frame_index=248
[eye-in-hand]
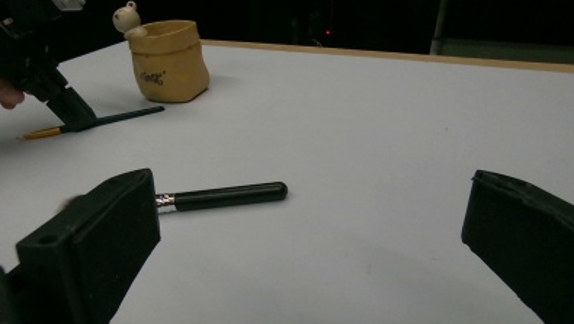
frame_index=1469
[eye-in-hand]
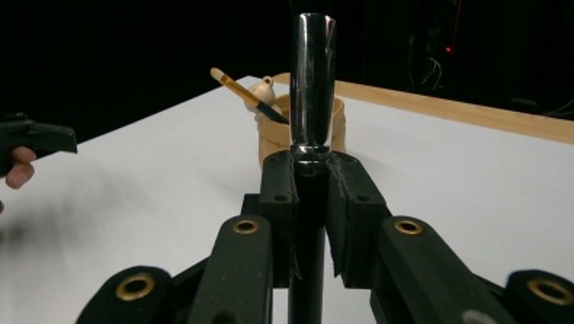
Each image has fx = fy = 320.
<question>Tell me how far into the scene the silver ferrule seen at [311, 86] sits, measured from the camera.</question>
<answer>Roughly 3.2 inches.</answer>
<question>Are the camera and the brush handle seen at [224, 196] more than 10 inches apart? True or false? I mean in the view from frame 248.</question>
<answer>false</answer>
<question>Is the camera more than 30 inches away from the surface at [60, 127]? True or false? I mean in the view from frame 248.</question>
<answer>false</answer>
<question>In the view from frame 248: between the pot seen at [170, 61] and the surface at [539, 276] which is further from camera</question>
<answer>Probably the pot seen at [170, 61].</answer>
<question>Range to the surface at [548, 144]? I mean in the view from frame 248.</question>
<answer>Around 9.3 inches.</answer>
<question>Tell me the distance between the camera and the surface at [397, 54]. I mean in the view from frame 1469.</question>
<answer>Its depth is about 58.9 inches.</answer>
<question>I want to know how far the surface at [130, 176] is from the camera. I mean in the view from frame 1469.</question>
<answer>Its depth is about 14.7 inches.</answer>
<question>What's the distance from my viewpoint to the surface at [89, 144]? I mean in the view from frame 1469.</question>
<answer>Roughly 18.5 inches.</answer>
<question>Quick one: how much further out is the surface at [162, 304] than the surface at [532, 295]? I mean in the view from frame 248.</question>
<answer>Roughly 3.2 inches farther from the camera.</answer>
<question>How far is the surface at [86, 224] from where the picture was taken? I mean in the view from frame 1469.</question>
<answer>It's roughly 12.1 inches from the lens.</answer>
